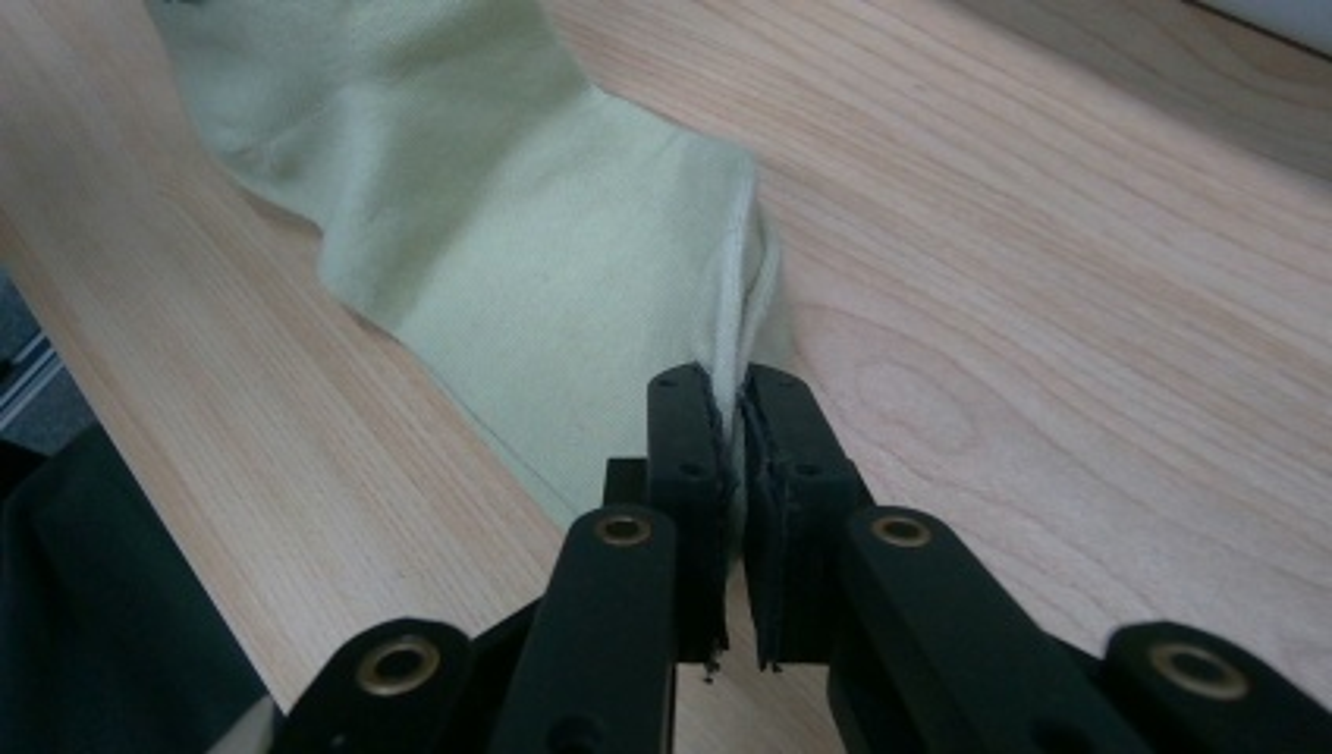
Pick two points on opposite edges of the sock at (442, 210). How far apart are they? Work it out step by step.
True size ≈ 8.2 cm
Edges: (347, 303), (584, 73)
Size in pixels = √((584 - 347)² + (303 - 73)²) = 330 px
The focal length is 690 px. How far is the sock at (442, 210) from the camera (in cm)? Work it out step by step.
Depth = focal length × true size / size in pixels = 690 × 8.2 / 330 = 17.1 cm
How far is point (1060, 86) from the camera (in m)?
0.142
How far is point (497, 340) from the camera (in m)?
0.148
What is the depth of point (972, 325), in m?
0.131
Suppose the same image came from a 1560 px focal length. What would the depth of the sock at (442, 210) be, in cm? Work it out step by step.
Depth = focal length × true size / size in pixels = 1560 × 8.2 / 330 = 38.8 cm
